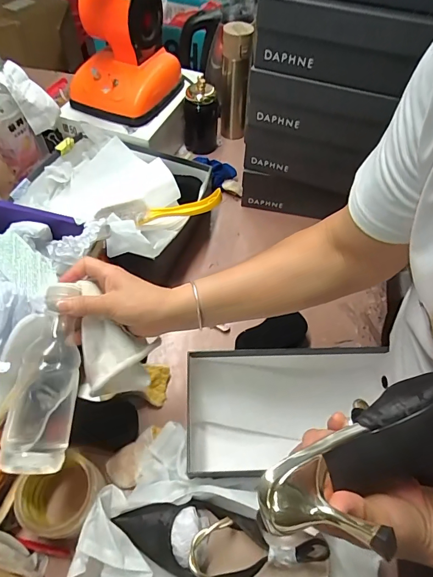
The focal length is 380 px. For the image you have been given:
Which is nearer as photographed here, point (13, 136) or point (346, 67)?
point (346, 67)

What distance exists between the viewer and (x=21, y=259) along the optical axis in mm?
517

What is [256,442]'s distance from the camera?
547mm

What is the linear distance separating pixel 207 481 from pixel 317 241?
31.1 cm

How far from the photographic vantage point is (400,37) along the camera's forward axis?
0.516 metres

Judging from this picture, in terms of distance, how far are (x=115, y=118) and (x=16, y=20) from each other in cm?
92.5

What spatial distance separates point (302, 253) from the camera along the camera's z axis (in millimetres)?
414

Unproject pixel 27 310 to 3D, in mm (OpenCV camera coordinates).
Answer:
(-236, 27, 473)

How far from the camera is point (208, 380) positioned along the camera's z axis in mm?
550

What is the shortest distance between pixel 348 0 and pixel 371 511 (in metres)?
0.581

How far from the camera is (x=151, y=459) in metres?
0.481

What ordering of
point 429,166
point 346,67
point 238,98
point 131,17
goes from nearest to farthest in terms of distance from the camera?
1. point 429,166
2. point 346,67
3. point 131,17
4. point 238,98

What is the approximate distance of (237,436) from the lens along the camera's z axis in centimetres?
54.7

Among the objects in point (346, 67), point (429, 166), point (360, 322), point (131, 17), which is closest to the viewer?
point (429, 166)

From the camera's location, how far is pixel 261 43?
54.7 centimetres

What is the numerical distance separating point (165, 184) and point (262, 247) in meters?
0.228

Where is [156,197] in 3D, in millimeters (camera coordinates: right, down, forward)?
(-116, -176, 729)

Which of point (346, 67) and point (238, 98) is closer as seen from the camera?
point (346, 67)

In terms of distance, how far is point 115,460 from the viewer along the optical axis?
0.513 meters

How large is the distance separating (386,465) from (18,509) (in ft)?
1.319

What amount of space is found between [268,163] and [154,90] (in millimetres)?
311

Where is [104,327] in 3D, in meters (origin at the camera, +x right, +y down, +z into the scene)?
(-0.125, 0.044, 0.423)

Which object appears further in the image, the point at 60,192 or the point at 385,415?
the point at 60,192
